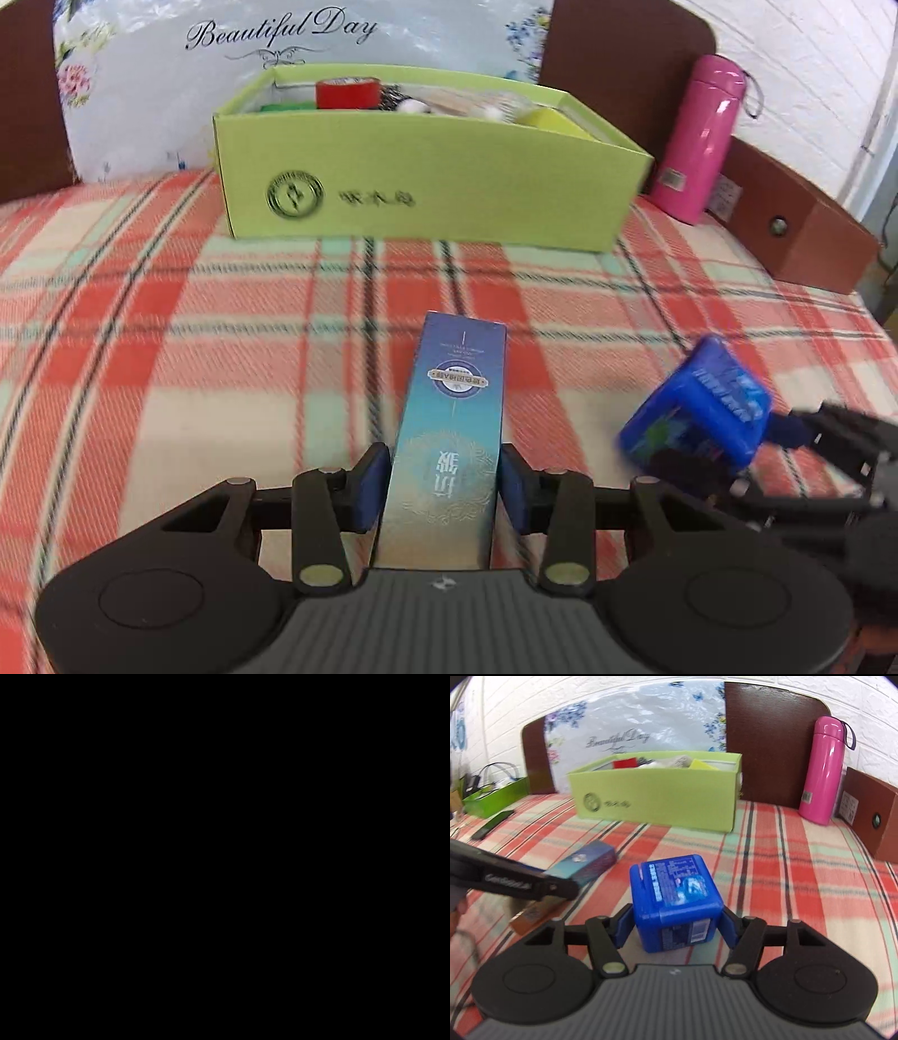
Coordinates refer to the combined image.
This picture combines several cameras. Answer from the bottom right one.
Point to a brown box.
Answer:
(870,815)

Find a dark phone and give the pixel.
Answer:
(491, 824)

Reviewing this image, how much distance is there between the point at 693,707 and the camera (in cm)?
32.3

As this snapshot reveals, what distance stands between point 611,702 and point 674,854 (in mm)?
381

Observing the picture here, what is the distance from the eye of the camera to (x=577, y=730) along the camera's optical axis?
16.06 inches

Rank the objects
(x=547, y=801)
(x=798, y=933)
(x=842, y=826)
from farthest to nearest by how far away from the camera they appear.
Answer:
(x=547, y=801)
(x=842, y=826)
(x=798, y=933)

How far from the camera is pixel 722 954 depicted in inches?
5.84

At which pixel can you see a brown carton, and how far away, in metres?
(531, 916), 0.154 metres

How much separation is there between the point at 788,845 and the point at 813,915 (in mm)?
115

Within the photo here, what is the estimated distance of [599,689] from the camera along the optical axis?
0.353 m

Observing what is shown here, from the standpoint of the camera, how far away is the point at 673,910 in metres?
0.110

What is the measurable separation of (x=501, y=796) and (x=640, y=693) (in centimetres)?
54.1

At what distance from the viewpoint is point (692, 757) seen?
0.374 m

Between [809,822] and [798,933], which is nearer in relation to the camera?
[798,933]

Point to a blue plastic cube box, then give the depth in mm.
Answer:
(674, 900), 115 mm

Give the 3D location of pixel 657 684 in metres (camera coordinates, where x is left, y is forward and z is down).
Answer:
(0.035, 0.311, -0.351)

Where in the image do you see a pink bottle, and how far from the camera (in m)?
(825,770), 0.256 m

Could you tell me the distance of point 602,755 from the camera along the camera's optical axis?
17.12 inches

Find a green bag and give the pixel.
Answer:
[495,796]

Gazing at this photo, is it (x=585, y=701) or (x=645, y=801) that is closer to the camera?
(x=645, y=801)

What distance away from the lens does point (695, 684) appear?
0.294m

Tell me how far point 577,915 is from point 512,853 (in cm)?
21.8

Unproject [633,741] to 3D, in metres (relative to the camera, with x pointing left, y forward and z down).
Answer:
(0.090, 0.396, -0.255)
